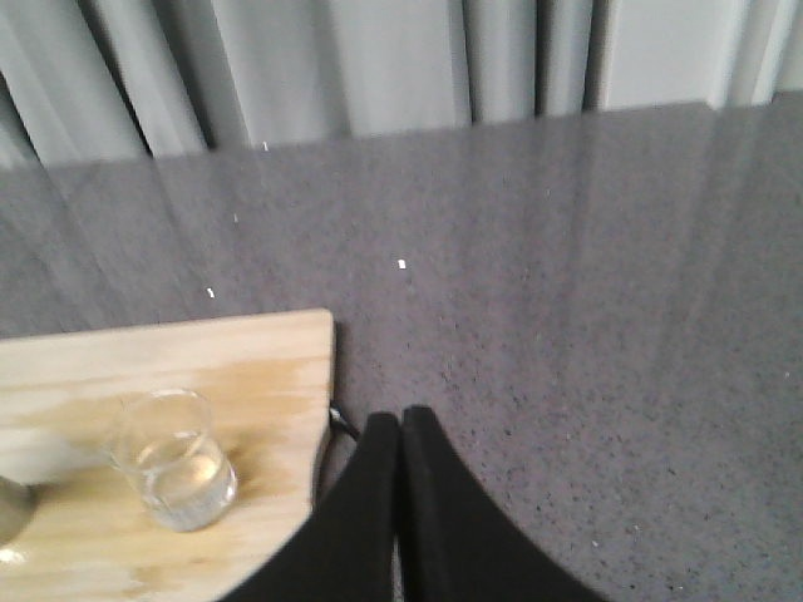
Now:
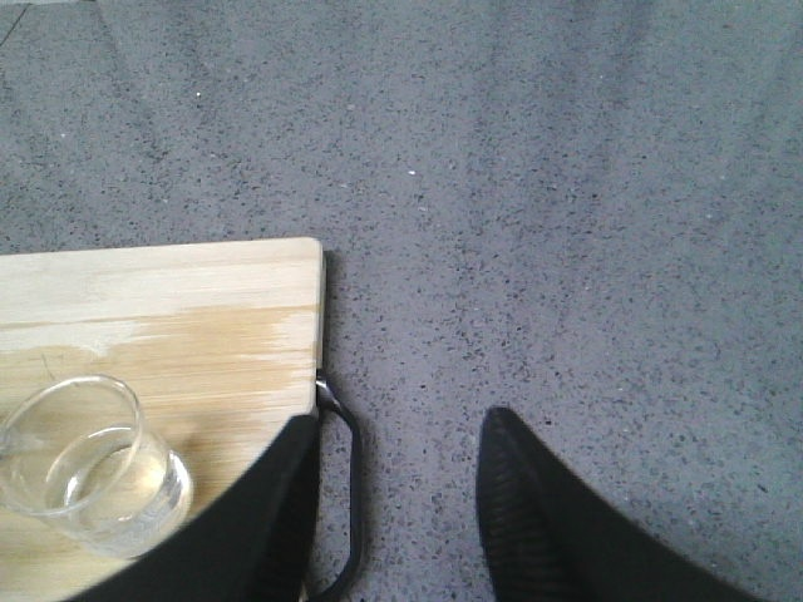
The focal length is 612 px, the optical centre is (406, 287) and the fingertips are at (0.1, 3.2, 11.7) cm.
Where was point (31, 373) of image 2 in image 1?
[113, 411]
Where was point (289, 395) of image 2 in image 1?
[308, 418]
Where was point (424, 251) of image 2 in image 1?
[412, 318]
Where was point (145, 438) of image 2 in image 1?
[207, 440]
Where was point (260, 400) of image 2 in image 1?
[287, 422]
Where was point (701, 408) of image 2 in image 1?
[625, 417]
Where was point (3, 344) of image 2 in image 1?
[91, 393]
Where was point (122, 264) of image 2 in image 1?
[179, 334]
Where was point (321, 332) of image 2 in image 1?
[333, 376]
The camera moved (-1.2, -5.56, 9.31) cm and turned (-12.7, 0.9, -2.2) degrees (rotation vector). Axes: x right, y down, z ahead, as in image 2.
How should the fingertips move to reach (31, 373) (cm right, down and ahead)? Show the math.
In image 1: (113, 411)
Lens distortion: small
Without the rotation = (113, 411) rotated by (12.7, -0.9, 2.2) degrees = (105, 263)
Disparity in y = 263 − 373 = -110 px
Pixels from centre = 263 − 287 = -24 px
Depth = (focal length × move down − pixels from centre × move ahead) / disparity = (612 × (-5.56) − (-24) × 9.31) / (-110) = (-3402.72 − (-223.44)) / (-110) = -3179.28 / (-110) = 28.9 cm
Right of the camera ≈ -17.4 cm
Down from the camera ≈ 4.0 cm
Offset = (right, down, depth) − fingertips = (-17.4, 4.0, 28.9) − (0.1, 3.2, 11.7) = (-17.5, 0.8, 17.2) cm
Is that point where the fingertips would close? no
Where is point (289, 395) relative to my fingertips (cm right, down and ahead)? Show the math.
In image 1: (308, 418)
Lens distortion: small
Without the rotation = (308, 418) rotated by (12.7, -0.9, 2.2) degrees = (298, 277)
Disparity in y = 277 − 395 = -118 px
Pixels from centre = 277 − 287 = -10 px
Depth = (focal length × move down − pixels from centre × move ahead) / disparity = (612 × (-5.56) − (-10) × 9.31) / (-118) = (-3402.72 − (-93.1)) / (-118) = -3309.62 / (-118) = 28.0 cm
Right of the camera = (x − centre x) × depth / focal length = (289 − 406) × 28.0 / 612 = -5.4 cm
Down from the camera = (y − centre y) × depth / focal length = (395 − 287) × 28.0 / 612 = 4.9 cm
Offset = (right, down, depth) − fingertips = (-5.4, 4.9, 28.0) − (0.1, 3.2, 11.7) = (-5.5, 1.7, 16.3) cm
Is that point where the fingertips would close? no
